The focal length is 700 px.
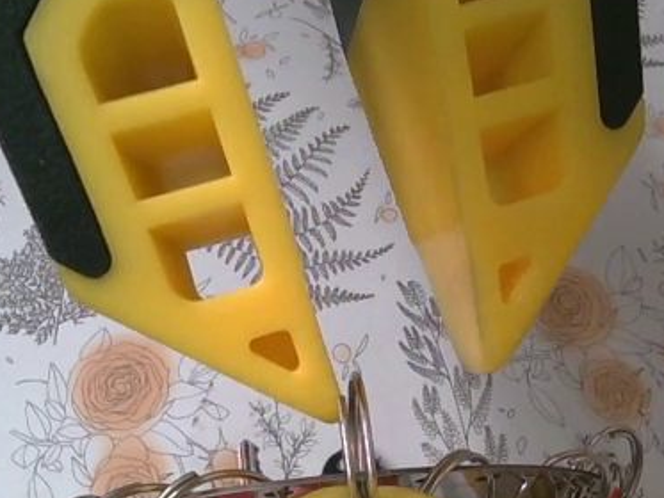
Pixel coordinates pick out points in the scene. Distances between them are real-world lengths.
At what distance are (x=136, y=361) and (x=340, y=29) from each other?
197mm

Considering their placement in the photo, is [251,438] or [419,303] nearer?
[251,438]

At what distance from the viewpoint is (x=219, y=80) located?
0.075 m

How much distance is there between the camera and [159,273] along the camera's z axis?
0.080 m

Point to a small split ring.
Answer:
[360,429]

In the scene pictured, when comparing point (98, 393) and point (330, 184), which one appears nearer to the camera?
point (98, 393)

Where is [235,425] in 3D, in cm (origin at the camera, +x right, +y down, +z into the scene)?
(-3.8, 7.0, 27.5)

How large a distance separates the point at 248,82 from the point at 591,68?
0.991 feet

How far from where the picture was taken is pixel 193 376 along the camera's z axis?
285mm

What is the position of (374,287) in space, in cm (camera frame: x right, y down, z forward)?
(1.9, 1.7, 30.9)

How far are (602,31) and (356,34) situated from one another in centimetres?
4.7

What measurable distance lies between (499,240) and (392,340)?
0.213 meters

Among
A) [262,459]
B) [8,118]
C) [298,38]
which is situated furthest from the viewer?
[298,38]

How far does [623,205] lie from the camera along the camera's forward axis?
336 millimetres

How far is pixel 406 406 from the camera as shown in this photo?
0.282 metres

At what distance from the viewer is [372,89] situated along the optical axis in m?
0.117

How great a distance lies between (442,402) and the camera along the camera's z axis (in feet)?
0.927

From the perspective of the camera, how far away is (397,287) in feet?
1.014
